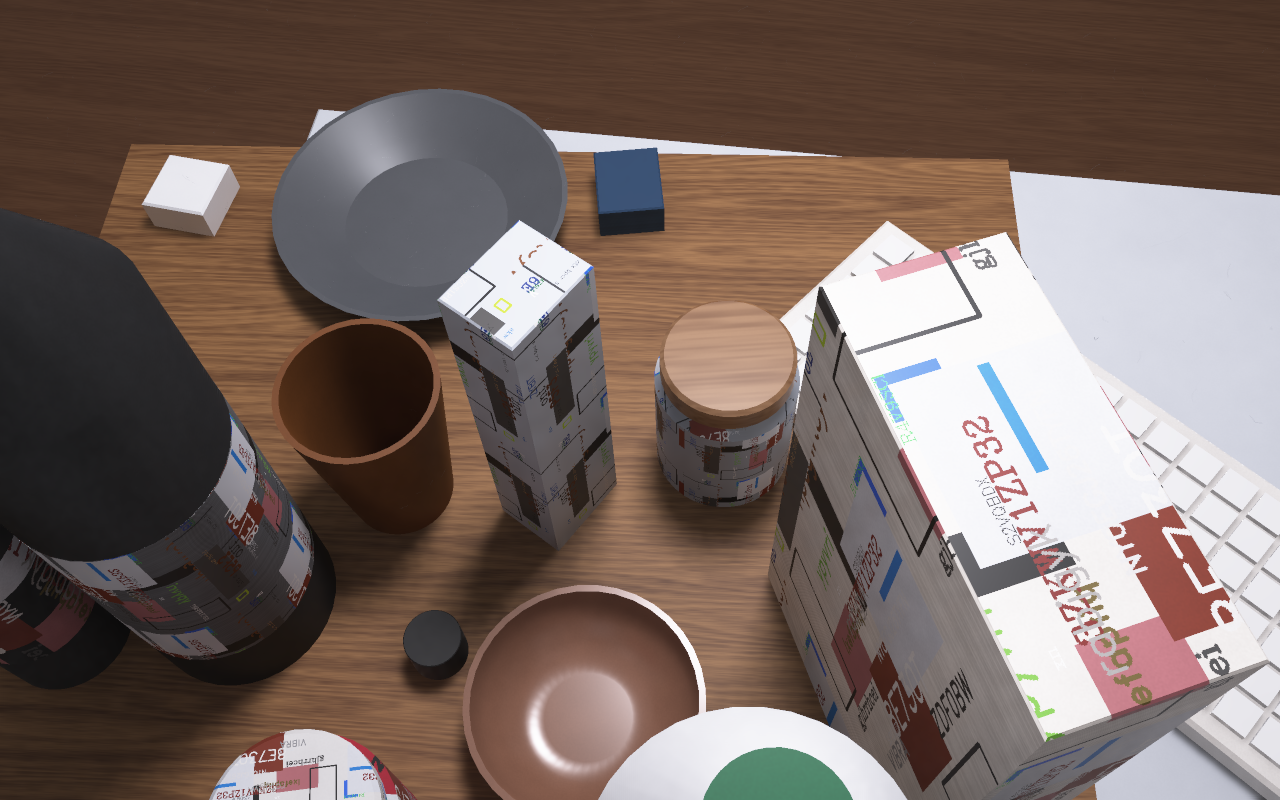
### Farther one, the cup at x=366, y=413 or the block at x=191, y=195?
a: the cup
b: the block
b: the block

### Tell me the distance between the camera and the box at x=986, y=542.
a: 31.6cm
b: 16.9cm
a: 31.6cm

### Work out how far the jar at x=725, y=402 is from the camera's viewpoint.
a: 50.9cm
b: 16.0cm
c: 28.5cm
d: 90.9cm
a: 50.9cm

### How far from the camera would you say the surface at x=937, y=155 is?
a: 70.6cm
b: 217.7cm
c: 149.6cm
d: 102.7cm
c: 149.6cm

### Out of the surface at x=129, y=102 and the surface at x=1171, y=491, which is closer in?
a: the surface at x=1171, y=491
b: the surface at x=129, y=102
a: the surface at x=1171, y=491

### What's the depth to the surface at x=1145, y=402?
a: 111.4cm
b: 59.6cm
b: 59.6cm

